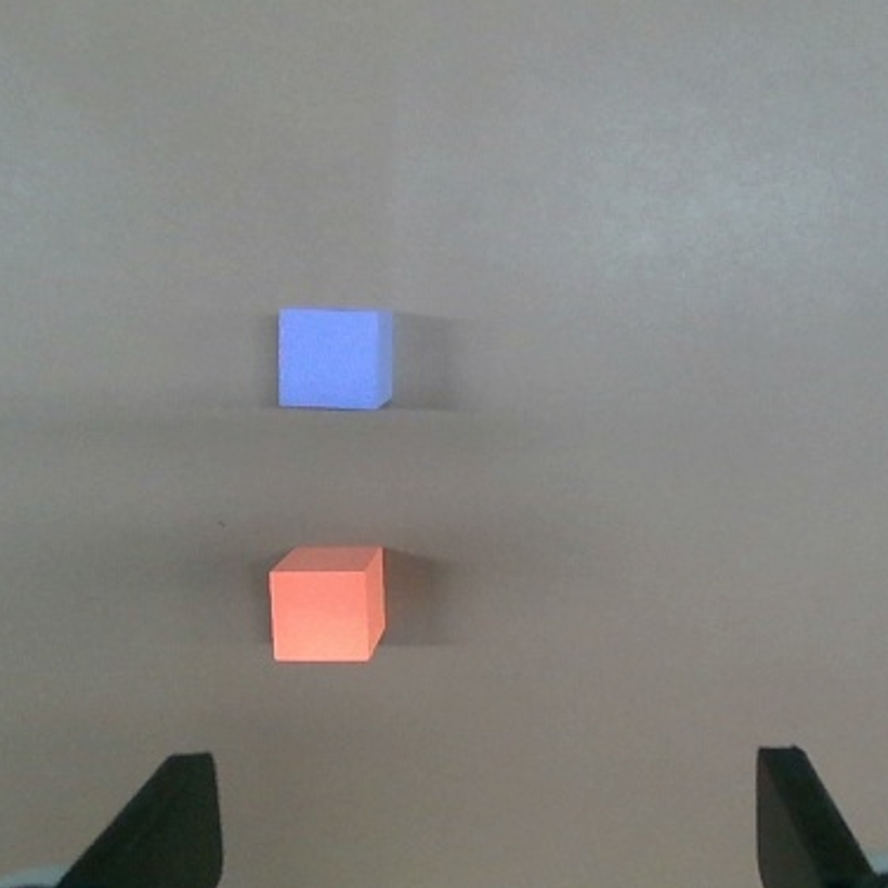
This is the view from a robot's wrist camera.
I want to know the distance between the gripper fingertips and the sky-blue block. About 42.4 centimeters
